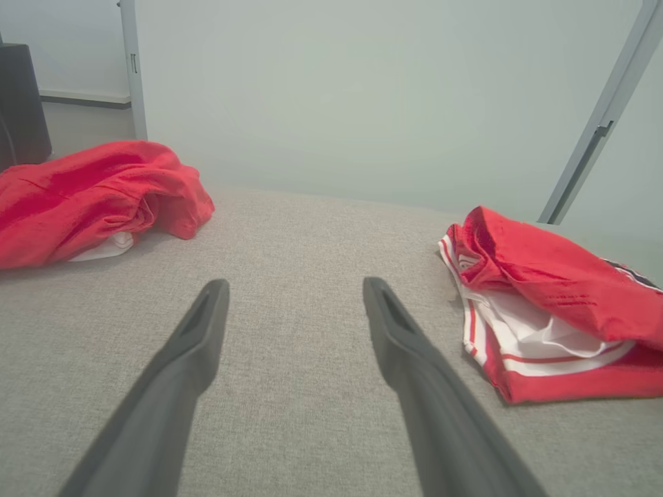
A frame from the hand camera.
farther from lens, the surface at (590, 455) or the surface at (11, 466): surface at (590, 455)
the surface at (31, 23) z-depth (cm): 211.5
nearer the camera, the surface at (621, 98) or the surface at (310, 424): surface at (310, 424)
